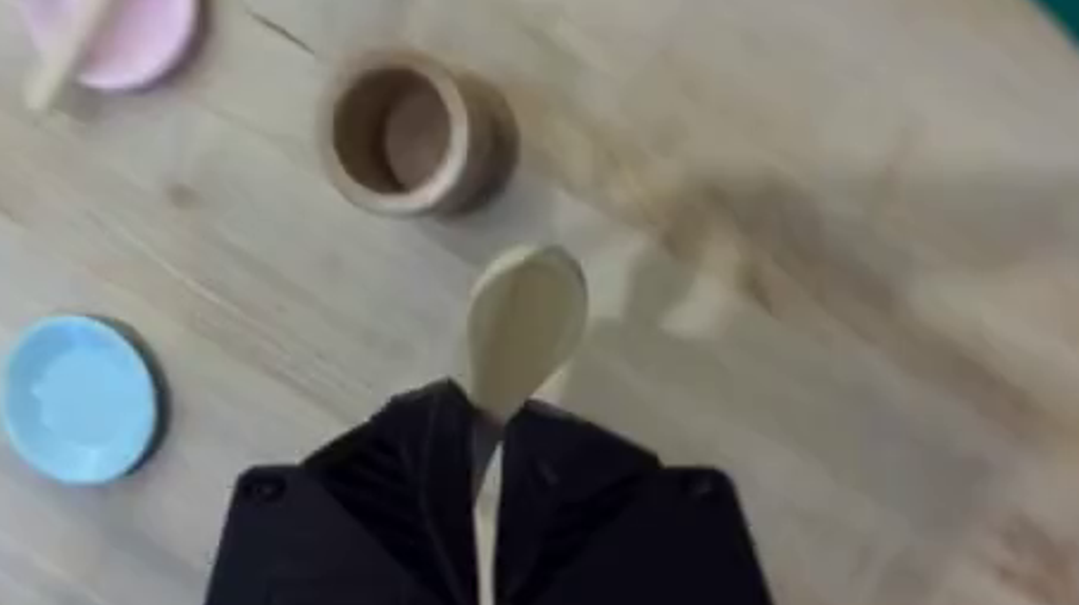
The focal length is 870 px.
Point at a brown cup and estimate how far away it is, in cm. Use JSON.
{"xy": [415, 117], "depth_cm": 35.2}
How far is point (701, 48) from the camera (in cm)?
34.2
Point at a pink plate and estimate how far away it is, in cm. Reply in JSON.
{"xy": [141, 46], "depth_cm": 37.2}
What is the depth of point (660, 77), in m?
0.346
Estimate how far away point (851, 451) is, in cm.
35.4
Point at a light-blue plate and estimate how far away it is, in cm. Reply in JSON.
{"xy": [77, 384], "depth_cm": 40.6}
